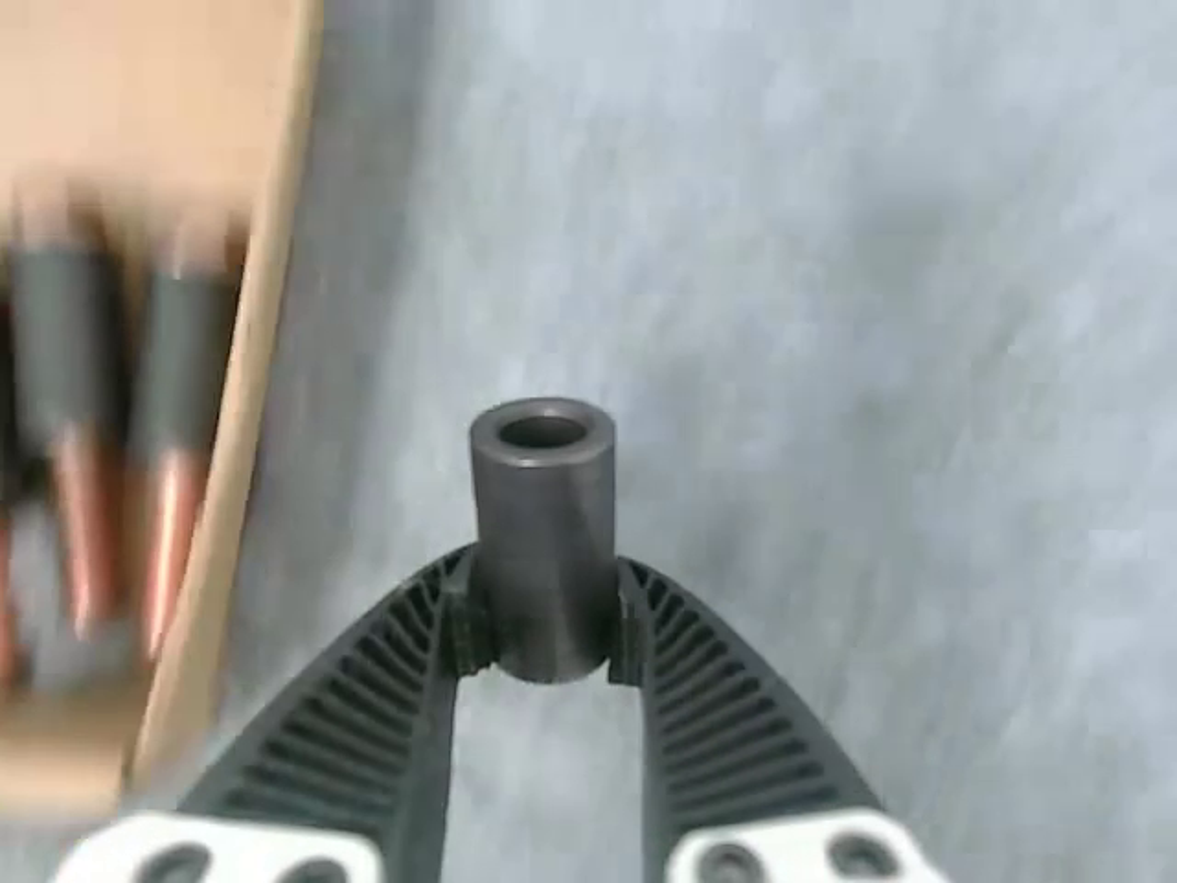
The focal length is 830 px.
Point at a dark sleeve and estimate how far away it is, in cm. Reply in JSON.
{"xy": [543, 506], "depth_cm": 10.2}
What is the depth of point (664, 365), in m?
0.180
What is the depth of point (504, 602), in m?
0.111
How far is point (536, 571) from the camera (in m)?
0.107
